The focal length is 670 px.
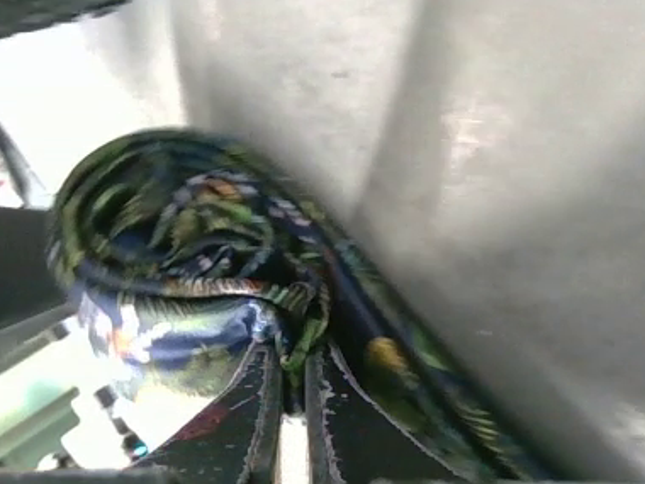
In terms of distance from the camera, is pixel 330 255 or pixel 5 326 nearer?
pixel 330 255

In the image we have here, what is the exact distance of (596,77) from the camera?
0.070 m

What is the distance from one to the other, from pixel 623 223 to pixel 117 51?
0.146 m

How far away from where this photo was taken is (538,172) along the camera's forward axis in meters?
0.083

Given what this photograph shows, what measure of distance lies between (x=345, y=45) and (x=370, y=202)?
0.097 feet

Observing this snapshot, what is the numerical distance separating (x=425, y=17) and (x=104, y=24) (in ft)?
0.398

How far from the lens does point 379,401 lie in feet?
0.408

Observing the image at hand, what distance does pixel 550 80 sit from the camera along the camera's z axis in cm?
7.5

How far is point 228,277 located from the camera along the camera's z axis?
12.7cm

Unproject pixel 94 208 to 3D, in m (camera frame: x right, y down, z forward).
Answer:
(-0.049, -0.007, 0.142)

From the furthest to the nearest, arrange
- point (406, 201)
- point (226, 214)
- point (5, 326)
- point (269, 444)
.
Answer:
point (5, 326) → point (226, 214) → point (406, 201) → point (269, 444)

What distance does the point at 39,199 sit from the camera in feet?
1.551

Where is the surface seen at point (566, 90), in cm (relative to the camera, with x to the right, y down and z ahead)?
(2.7, -1.7, 7.4)

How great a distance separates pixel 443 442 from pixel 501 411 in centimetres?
1.3

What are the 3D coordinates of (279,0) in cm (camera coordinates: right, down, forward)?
(-0.7, -3.9, 10.8)

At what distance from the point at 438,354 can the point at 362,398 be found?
24mm

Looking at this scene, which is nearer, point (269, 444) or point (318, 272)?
point (269, 444)

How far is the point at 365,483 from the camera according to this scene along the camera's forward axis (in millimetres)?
71

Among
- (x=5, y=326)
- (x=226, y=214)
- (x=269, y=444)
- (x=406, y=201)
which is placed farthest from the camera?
(x=5, y=326)

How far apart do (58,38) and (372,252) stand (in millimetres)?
149

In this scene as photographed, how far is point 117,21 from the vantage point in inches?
6.65

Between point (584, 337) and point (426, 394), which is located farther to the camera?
point (426, 394)

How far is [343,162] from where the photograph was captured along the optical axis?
0.389 ft
